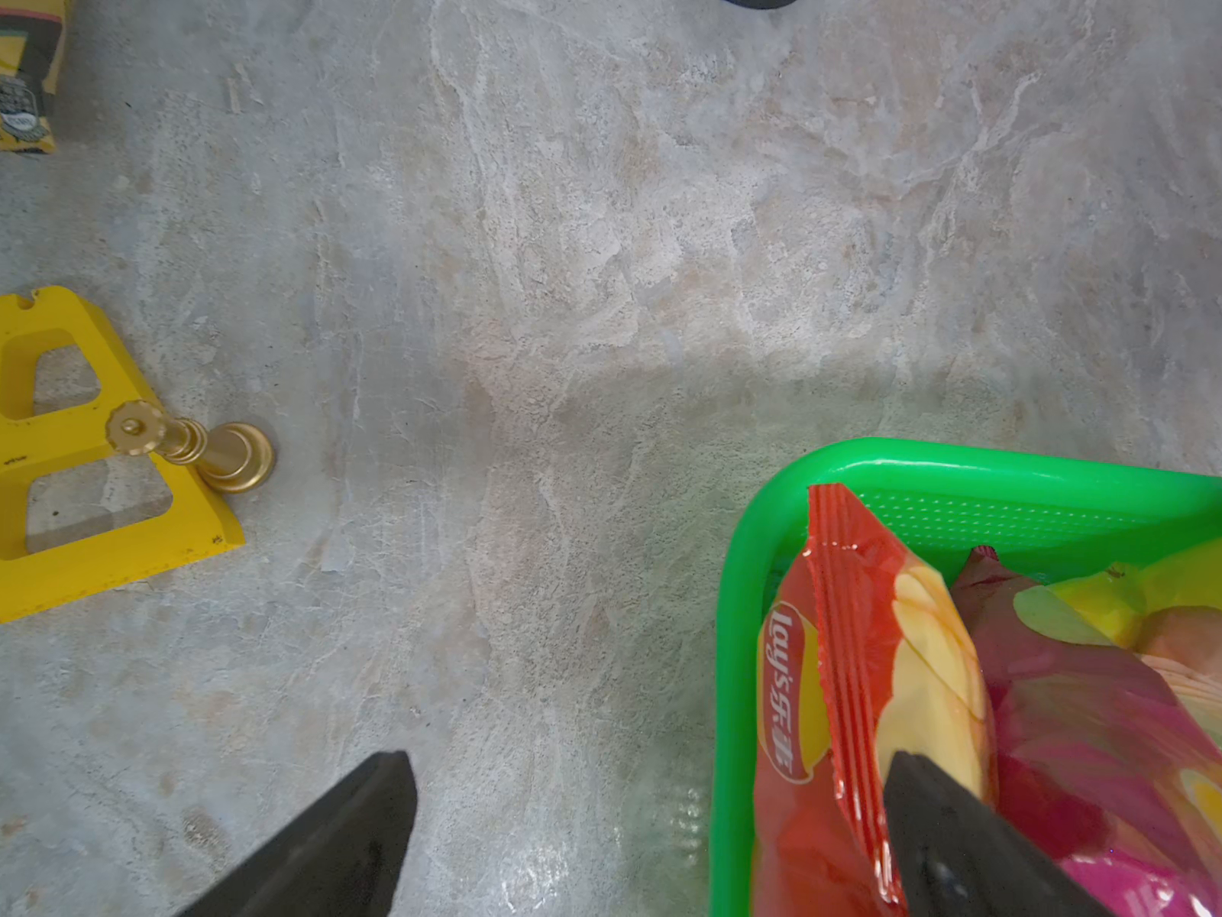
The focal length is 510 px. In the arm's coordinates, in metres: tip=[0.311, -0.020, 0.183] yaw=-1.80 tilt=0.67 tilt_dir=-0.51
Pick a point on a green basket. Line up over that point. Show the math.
Green basket: at (1065, 517)
Spot straight below the gripper: (579, 647)
Gap right in the picture ≈ 0.208 m
Gap up in the picture ≈ 0.056 m
Picture right, in the arm's axes = (cos(yaw), sin(yaw)) = (cos(-1.80), sin(-1.80)) = (-0.227, -0.974)
Picture up, in the arm's axes = (-sin(yaw), cos(yaw)) = (0.974, -0.227)
Move = gap right × picture right + gap up × picture up = 0.208 × (-0.227, -0.974) + 0.056 × (0.974, -0.227) = (0.007, -0.215) m
Goal = tip + move = (0.311, -0.020) + (0.007, -0.215) = (0.318, -0.235) m
Length of the move = √(0.007² + (-0.215)²) = 0.215 m
Already lined up (within 0.02 m)? 0.215 ≥ 0.02, so no
